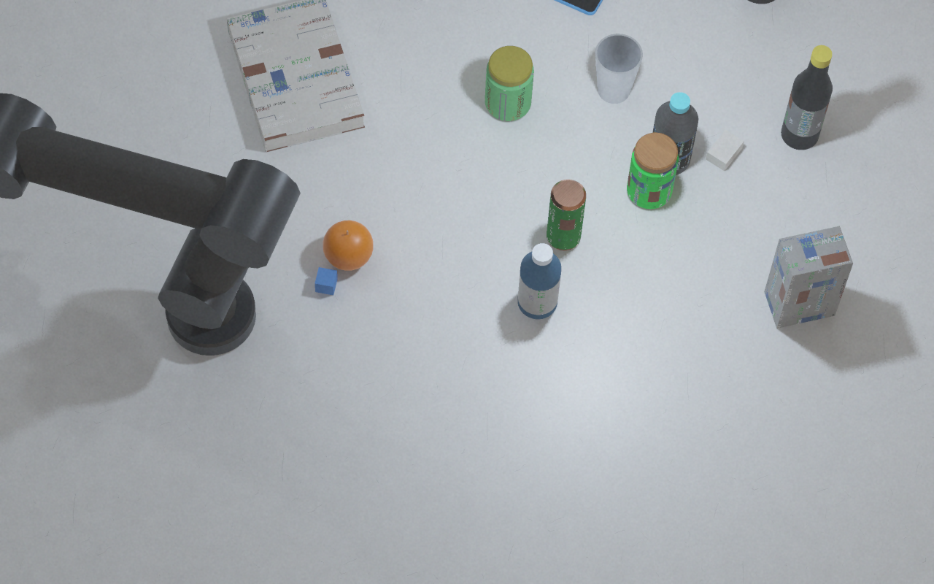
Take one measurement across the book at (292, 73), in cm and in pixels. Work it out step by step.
Actual size ≈ 16.2 cm
Edge pixels: (246, 88), (344, 57)
Apparent size = √((344 − 246)² + (88 − 57)²) = 103 px
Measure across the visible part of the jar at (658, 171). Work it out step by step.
Actual size ≈ 6.9 cm
Edge pixels: (630, 166), (675, 175)
Apparent size = √((675 − 630)² + (175 − 166)²) = 46 px
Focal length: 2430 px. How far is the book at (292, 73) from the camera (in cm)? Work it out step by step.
Distance = focal length × actual size / apparent size = 2430 × 16.2 / 103 = 382.2 cm
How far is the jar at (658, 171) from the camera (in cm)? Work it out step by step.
Distance = focal length × actual size / apparent size = 2430 × 6.9 / 46 = 364.5 cm
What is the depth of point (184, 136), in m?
3.774
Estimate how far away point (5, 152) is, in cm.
334.0
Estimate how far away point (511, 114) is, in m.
3.774
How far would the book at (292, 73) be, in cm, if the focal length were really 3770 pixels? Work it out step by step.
Distance = focal length × actual size / apparent size = 3770 × 16.2 / 103 = 593.0 cm
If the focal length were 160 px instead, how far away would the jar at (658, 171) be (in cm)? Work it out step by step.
Distance = focal length × actual size / apparent size = 160 × 6.9 / 46 = 24.0 cm
